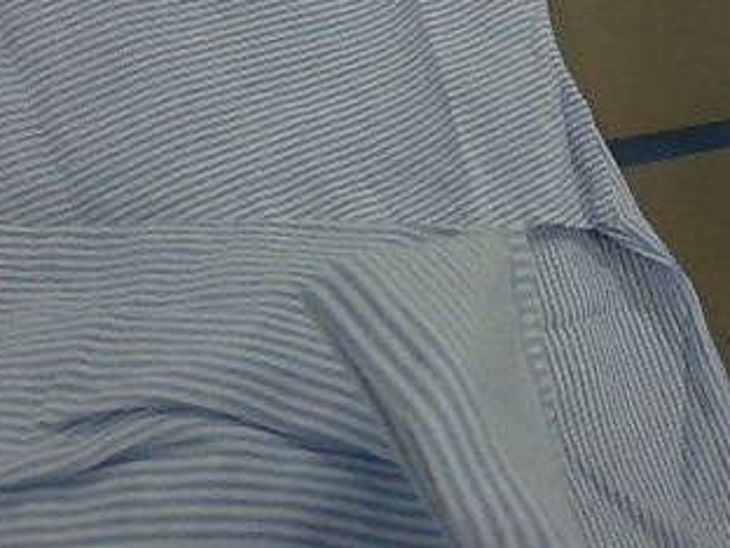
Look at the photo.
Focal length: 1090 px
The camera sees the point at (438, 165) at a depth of 30.6 cm.
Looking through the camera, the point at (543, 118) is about 32.2 cm away.
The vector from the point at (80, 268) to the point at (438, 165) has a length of 10.0 cm.
